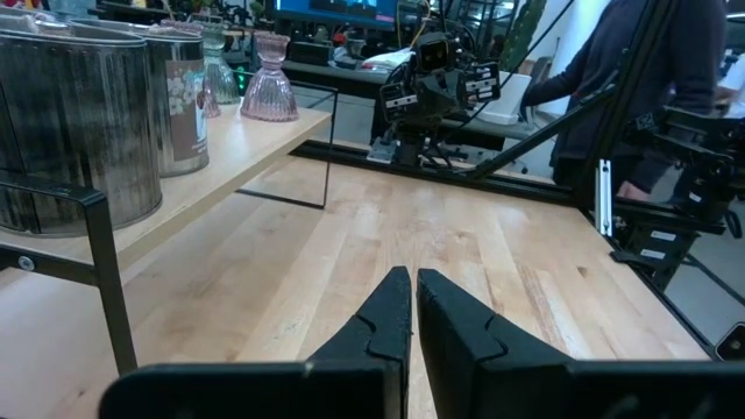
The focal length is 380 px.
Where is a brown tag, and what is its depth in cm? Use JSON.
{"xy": [184, 71], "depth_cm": 24.1}
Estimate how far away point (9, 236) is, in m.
0.170
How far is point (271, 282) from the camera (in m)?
0.406
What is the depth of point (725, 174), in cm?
71.2
